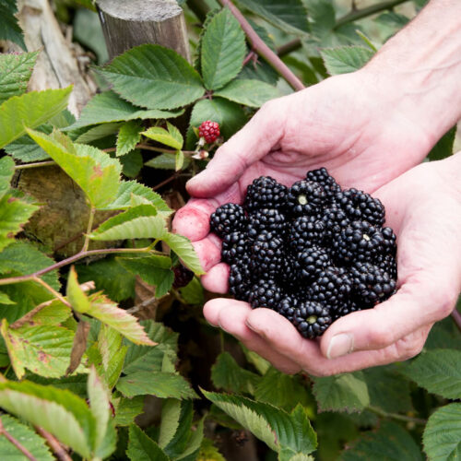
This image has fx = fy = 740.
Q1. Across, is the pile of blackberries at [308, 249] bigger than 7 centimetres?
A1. Yes.

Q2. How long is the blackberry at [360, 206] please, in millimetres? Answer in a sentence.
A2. The real-world length of the blackberry at [360, 206] comes to approximately 31 millimetres.

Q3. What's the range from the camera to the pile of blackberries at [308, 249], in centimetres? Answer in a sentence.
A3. Along the camera's viewing axis, the pile of blackberries at [308, 249] is 41.9 centimetres out.

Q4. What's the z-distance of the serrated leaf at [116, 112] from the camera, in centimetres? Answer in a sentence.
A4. The serrated leaf at [116, 112] sits 43.8 centimetres from the camera.

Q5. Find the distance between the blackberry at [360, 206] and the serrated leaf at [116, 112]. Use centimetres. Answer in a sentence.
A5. A string stretched from the blackberry at [360, 206] to the serrated leaf at [116, 112] would measure 15.5 centimetres.

